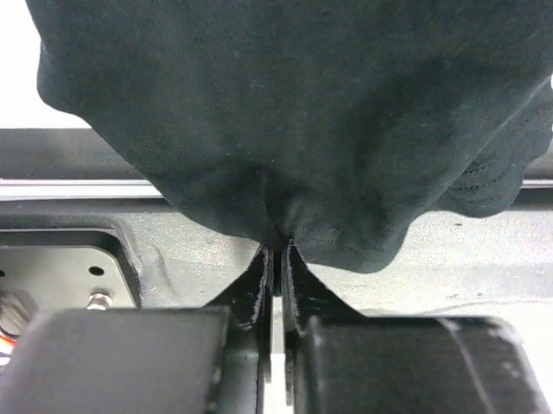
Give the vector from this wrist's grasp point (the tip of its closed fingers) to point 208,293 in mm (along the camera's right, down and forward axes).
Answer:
(-35, 24, 20)

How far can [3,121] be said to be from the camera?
109 millimetres

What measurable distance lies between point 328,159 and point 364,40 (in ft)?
0.13

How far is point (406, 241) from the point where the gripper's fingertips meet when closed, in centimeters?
5.9

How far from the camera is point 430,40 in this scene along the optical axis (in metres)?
0.09

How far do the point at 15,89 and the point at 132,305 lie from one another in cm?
10.1

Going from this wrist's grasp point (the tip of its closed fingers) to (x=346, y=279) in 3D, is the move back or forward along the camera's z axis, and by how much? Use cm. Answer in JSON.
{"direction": "forward", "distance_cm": 1.9}

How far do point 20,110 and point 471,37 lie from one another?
136mm

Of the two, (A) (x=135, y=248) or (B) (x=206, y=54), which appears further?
(A) (x=135, y=248)

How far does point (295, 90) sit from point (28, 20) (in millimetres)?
76

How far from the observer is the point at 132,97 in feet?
0.33

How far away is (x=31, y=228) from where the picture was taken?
0.14 m

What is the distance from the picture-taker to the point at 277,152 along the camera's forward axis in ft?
0.39

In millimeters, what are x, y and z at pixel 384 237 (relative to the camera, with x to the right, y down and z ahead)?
(40, 11, 132)

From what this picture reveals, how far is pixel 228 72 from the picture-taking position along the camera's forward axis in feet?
0.32

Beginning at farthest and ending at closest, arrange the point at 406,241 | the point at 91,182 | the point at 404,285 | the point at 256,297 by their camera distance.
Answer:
the point at 404,285 → the point at 406,241 → the point at 91,182 → the point at 256,297

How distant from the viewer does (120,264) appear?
145mm

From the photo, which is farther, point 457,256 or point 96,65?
point 457,256

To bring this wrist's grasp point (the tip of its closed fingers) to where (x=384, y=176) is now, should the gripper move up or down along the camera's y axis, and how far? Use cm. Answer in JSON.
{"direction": "up", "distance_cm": 3.0}

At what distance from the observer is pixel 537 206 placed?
0.15 metres

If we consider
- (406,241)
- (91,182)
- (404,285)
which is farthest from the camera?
(404,285)

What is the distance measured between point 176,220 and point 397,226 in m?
0.09

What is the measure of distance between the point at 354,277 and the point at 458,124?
91mm

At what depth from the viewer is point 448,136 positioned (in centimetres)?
10.3

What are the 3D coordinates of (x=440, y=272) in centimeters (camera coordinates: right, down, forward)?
(8.0, 3.2, 16.9)

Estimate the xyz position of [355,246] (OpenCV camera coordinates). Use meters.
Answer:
(0.031, 0.016, 0.140)

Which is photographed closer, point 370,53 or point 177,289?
point 370,53
